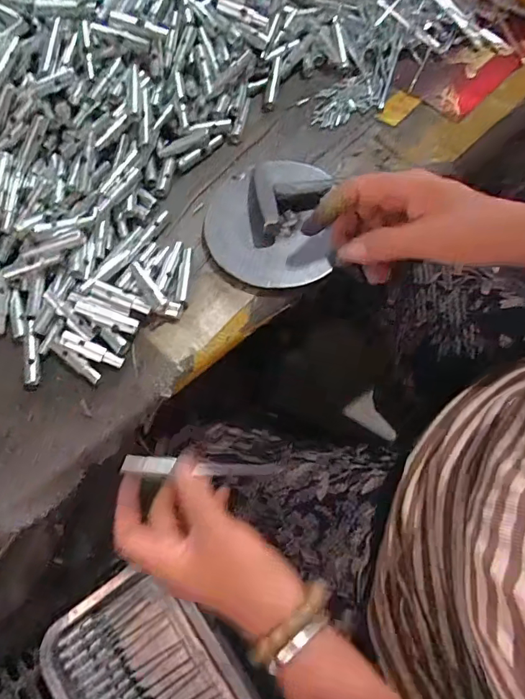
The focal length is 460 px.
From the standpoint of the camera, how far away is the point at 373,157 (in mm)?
427

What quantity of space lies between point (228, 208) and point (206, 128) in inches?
3.56

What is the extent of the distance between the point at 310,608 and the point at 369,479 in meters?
0.201

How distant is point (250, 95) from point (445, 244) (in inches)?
10.49

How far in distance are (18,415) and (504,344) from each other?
48.1cm

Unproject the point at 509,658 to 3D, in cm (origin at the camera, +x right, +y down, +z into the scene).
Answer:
(12.9, 16.1, 26.2)

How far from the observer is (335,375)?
0.961 metres

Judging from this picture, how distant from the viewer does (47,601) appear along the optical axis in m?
0.759

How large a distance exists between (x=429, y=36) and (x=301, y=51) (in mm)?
134

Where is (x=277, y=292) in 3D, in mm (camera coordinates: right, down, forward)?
(12, -47, 376)

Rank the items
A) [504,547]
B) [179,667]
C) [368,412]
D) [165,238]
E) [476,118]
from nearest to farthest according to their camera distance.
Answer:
[504,547] → [165,238] → [476,118] → [179,667] → [368,412]

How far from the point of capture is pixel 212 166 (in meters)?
0.426

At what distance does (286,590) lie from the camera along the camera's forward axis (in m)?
0.327

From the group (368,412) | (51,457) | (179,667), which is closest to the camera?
(51,457)

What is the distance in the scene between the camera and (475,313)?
0.531m

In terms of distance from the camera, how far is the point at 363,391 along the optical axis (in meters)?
0.963

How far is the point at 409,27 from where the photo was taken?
46.9 centimetres

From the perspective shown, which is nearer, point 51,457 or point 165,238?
point 51,457

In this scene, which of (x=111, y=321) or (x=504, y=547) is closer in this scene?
(x=504, y=547)

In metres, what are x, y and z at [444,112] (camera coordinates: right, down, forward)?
(0.176, -0.232, 0.449)

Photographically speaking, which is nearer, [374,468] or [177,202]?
[177,202]

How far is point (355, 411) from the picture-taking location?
96.5 cm

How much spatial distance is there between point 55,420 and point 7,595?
1.934ft
